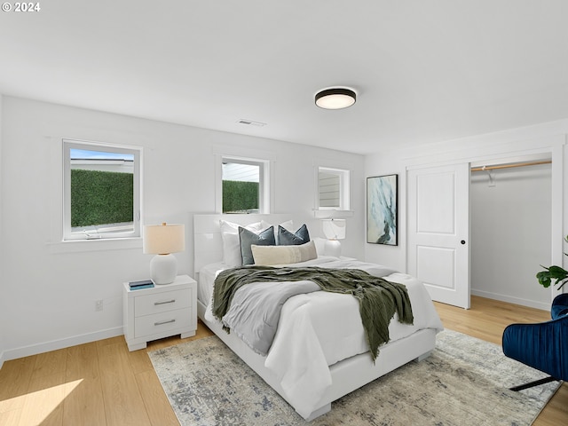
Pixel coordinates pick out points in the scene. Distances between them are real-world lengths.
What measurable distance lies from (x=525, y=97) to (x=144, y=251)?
3.96 m

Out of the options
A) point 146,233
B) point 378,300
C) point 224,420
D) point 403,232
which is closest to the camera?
point 224,420

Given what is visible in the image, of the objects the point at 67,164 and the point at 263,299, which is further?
the point at 67,164

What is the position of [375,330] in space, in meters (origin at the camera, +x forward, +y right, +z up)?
(2.23, 0.68, -0.87)

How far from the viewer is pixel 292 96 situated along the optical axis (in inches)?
111

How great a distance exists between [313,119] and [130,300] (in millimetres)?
2744

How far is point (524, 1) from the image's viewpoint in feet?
5.02

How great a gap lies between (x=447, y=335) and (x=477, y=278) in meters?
2.14

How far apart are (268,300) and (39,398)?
1.82 meters

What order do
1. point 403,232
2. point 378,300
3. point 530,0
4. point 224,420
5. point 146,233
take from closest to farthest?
point 530,0 → point 224,420 → point 378,300 → point 146,233 → point 403,232

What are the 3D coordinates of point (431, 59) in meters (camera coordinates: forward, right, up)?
(2.14, 1.05, 1.09)

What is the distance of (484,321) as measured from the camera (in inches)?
146

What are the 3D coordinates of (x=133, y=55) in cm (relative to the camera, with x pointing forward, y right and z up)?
(209, -105, 110)

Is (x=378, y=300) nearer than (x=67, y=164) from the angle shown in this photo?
Yes

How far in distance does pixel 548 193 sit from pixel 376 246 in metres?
2.51

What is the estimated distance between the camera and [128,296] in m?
2.88

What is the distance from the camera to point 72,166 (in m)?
3.15

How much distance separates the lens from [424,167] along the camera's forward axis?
4.71 metres

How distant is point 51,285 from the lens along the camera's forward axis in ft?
9.70

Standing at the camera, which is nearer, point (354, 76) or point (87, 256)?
point (354, 76)

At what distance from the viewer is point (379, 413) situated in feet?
6.60

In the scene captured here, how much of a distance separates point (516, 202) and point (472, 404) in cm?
347

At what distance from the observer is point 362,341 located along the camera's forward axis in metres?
2.19
